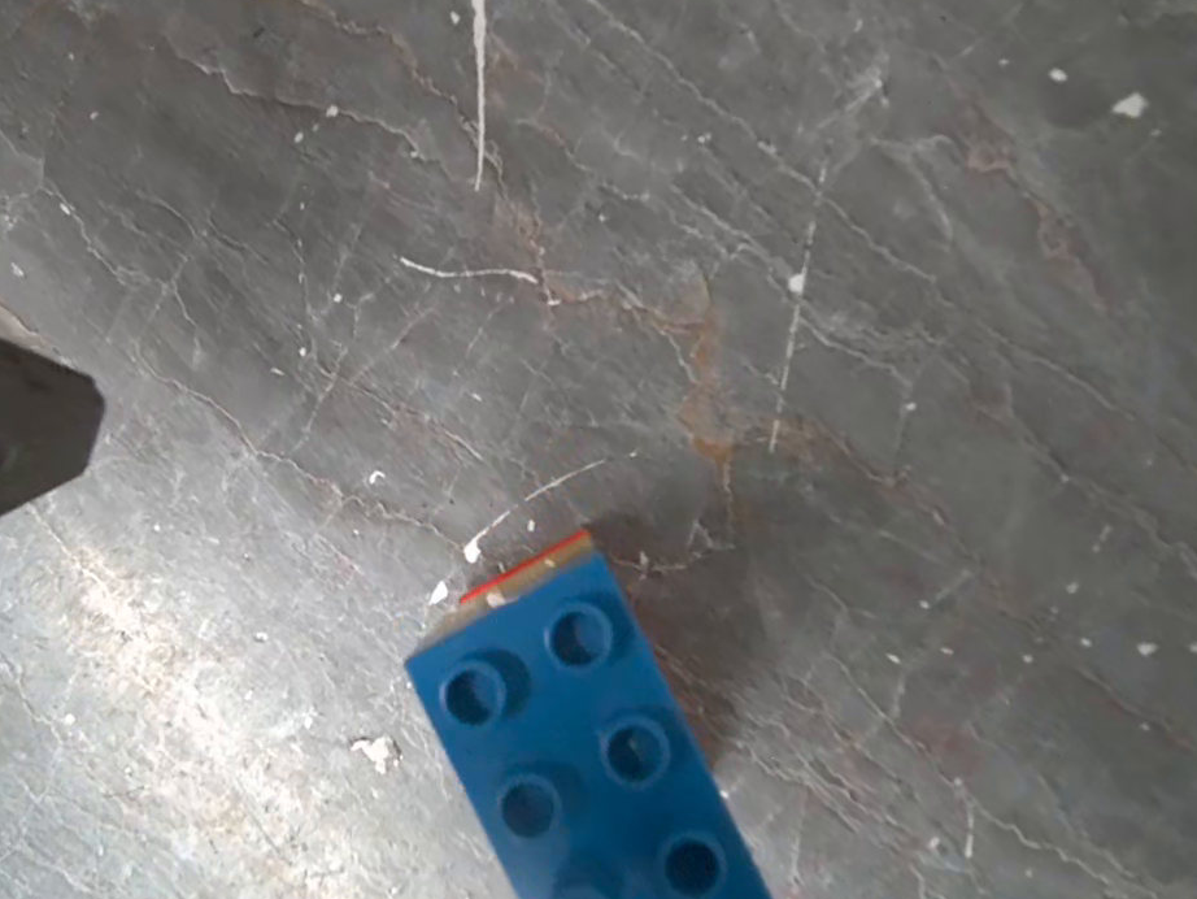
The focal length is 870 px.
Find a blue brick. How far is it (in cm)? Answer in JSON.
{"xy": [549, 703], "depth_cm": 12.0}
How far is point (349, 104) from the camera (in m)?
0.208
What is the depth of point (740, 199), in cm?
20.0
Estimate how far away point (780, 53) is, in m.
0.198
